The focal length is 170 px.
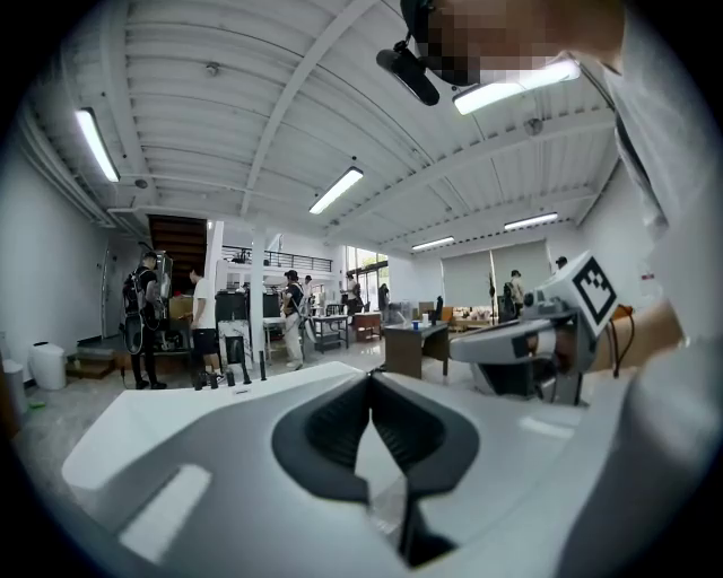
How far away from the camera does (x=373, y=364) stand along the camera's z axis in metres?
2.668

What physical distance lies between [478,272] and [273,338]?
508.0 centimetres

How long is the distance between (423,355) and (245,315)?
9.823 feet

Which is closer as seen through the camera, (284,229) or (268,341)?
(268,341)

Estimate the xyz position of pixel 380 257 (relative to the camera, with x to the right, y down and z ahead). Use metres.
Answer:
(0.361, -0.826, 4.678)

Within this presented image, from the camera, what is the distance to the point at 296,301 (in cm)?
249.6

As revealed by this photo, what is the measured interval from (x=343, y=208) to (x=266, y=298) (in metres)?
2.285

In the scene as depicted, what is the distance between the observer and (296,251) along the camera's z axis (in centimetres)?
491.4

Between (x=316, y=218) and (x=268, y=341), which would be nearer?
(x=268, y=341)

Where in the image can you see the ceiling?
[282,102]

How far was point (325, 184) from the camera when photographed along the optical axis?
2333mm

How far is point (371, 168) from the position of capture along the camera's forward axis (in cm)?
205.2

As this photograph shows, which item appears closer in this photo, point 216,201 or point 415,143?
point 415,143

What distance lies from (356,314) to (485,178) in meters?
3.815

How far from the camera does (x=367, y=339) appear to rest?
169.96 inches

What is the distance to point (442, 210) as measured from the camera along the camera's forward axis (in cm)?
313.3

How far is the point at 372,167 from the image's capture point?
2023mm

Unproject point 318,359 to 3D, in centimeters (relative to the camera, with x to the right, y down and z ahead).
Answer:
(-89.2, 131.1, 290.5)
